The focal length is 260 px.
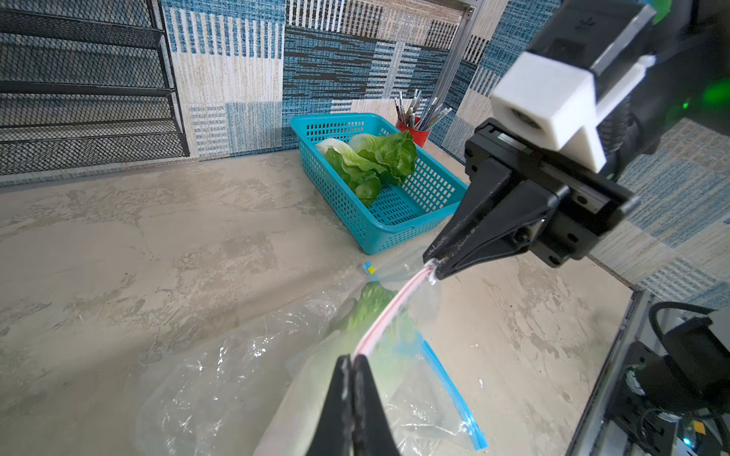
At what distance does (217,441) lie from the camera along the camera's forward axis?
0.835 ft

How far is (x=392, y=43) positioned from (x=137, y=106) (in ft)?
1.902

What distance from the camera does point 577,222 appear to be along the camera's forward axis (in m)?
0.168

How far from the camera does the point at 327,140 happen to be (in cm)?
55.4

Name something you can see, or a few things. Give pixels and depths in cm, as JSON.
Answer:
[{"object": "blue basket", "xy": [399, 230], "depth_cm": 37.8}]

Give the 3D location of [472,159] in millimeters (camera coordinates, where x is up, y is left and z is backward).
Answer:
(48, -98, -209)

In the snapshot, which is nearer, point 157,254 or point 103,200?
point 157,254

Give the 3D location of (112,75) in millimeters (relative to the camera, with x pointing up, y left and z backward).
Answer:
(217, 381, -404)

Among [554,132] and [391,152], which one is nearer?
[554,132]

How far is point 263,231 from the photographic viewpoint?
448mm

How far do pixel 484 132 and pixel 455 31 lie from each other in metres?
0.744

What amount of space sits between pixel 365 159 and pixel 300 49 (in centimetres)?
26.2

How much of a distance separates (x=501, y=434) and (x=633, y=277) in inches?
22.02

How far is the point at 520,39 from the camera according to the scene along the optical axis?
2.158ft

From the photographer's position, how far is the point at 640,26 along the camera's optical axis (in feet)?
0.313

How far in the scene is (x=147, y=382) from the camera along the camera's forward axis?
10.73 inches

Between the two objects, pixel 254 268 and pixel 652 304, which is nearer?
pixel 254 268

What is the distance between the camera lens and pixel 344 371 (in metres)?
0.083
